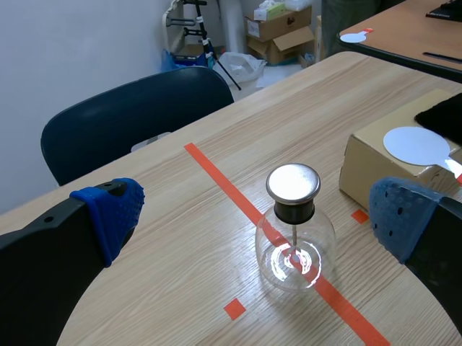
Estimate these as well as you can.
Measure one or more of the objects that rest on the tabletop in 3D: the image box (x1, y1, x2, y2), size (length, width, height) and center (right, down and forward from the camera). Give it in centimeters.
1. glass jar: [256, 164, 336, 293], [8.0, 6.4, 15.3], [6.6, 7.1, 30.3] cm

